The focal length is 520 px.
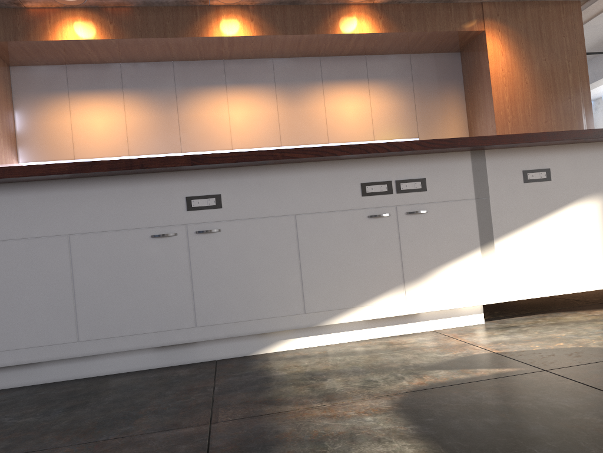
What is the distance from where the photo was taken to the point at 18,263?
2.31 meters

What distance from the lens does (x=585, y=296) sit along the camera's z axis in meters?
3.37

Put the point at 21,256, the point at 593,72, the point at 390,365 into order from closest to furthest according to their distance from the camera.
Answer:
the point at 390,365 < the point at 21,256 < the point at 593,72

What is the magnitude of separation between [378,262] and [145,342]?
1.17 metres

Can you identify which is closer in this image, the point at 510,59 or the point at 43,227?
the point at 43,227

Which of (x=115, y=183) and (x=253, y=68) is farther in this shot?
(x=253, y=68)

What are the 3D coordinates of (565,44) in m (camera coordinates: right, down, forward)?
(2.42, -1.94, 5.23)

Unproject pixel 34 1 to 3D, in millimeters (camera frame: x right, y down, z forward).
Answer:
(-2355, -1921, 4243)

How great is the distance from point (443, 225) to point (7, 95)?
4182 millimetres

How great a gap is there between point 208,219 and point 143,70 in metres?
3.19

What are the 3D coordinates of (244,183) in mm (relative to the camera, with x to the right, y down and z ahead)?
(-383, -263, 2504)

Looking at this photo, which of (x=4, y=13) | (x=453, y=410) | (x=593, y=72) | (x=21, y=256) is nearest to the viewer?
(x=453, y=410)

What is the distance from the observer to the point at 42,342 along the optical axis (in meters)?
2.31

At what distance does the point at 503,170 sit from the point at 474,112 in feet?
9.57

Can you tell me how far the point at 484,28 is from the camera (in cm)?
509

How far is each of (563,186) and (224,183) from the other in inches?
70.8

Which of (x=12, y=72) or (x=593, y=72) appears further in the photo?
(x=593, y=72)

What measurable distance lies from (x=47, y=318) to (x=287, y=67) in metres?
3.71

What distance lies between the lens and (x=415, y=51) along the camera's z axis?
5.46m

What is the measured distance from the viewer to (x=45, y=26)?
4353 mm

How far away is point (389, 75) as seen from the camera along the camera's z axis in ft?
17.9

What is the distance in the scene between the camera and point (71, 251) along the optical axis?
2.35 metres

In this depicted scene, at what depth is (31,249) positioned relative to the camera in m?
2.32
